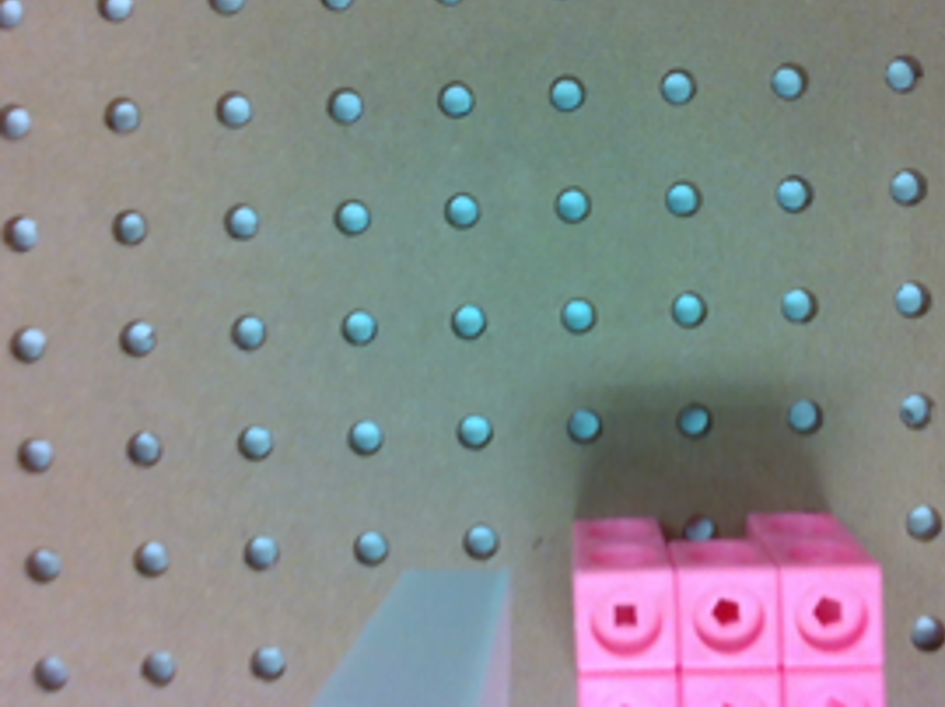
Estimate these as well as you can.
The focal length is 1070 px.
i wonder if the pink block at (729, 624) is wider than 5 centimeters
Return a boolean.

false

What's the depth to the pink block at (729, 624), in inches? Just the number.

8.3

